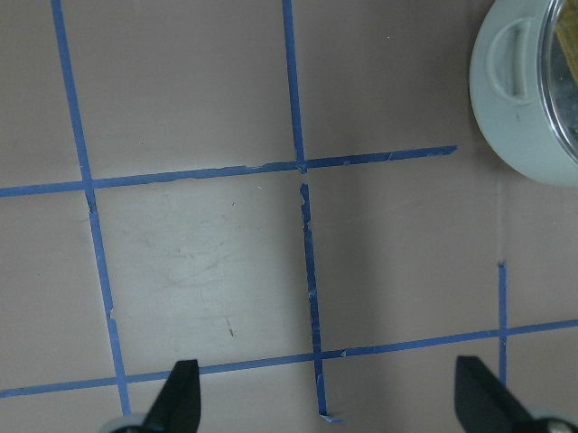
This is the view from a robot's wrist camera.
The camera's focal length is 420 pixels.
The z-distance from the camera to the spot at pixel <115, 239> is 18.7 in.
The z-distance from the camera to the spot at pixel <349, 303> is 20.1 in.
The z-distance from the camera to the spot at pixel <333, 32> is 17.9 in.
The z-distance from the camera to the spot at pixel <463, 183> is 19.5 in.
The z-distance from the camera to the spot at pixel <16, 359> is 19.3 in.
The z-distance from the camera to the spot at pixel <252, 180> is 18.7 in.
